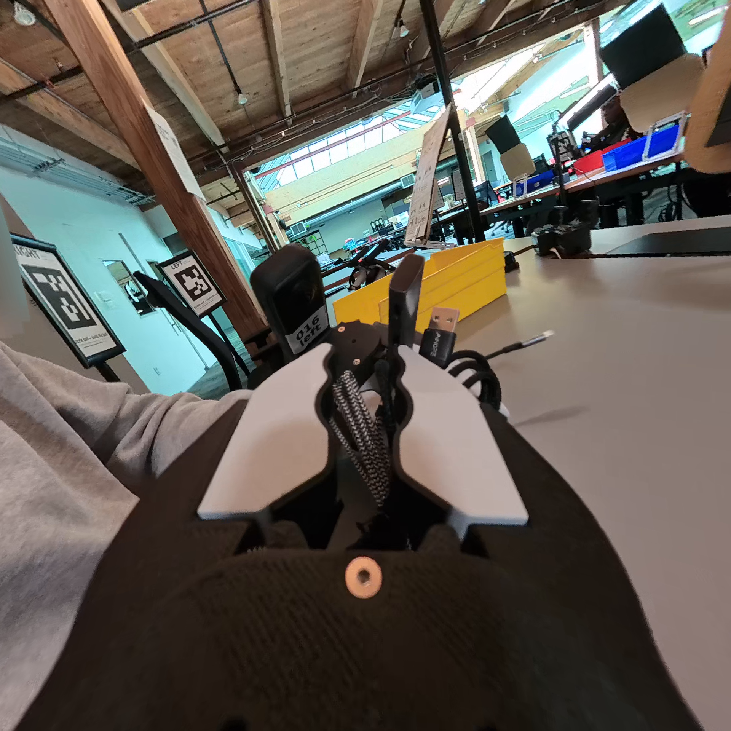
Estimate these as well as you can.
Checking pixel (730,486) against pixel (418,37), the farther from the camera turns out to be pixel (418,37).
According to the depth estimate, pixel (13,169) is 3.2 m from the camera.
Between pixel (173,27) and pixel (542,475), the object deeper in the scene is pixel (173,27).
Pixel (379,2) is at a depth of 3.4 m.
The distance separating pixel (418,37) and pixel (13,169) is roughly 5.8 m.
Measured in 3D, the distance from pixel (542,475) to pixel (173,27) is 4.2 m.
